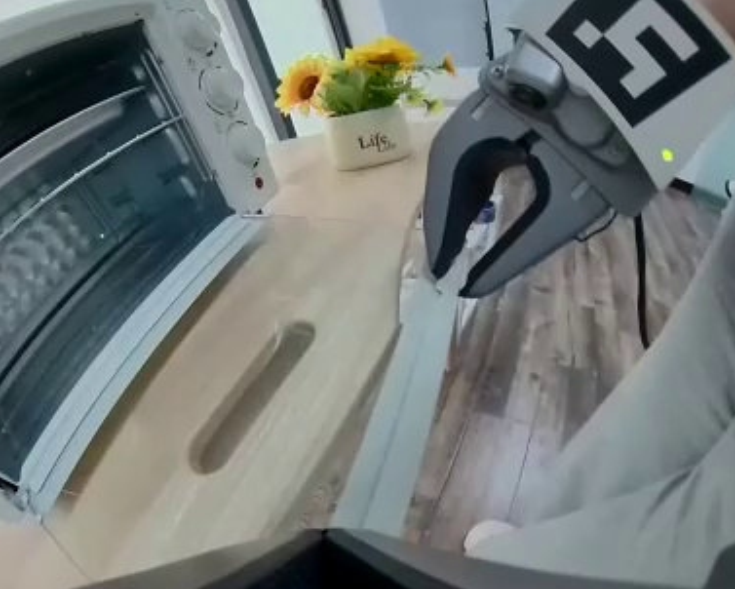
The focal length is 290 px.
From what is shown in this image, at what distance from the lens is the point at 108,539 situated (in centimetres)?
8.6

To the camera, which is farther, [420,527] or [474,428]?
[474,428]

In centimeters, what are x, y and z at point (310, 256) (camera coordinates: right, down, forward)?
(-5.0, -3.5, 26.9)

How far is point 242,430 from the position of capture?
5.51 inches

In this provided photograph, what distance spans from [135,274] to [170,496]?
300 mm

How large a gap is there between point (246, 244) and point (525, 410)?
90.2 centimetres

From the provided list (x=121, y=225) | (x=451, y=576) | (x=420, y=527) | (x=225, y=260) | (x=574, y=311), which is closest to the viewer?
(x=451, y=576)

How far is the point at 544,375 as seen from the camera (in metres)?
0.919

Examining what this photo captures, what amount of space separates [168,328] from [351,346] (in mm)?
157

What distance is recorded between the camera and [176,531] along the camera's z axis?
0.093 meters

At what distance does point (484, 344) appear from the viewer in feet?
3.449

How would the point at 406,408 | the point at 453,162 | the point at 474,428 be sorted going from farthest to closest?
the point at 474,428
the point at 453,162
the point at 406,408

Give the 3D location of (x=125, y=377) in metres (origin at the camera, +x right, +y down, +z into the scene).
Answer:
(-0.182, 0.053, 0.170)

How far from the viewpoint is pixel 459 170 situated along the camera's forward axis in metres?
0.178

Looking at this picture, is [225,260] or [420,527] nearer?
[225,260]

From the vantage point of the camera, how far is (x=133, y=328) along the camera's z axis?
0.188m

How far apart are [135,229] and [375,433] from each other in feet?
1.384

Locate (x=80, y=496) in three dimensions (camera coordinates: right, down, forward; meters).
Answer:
(-0.191, 0.123, 0.107)

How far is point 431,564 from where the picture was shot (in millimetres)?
59

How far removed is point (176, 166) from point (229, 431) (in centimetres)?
28.1

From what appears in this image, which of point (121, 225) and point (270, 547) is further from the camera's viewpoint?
point (121, 225)

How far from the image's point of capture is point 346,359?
170mm

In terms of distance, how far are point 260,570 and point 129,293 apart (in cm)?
32.3
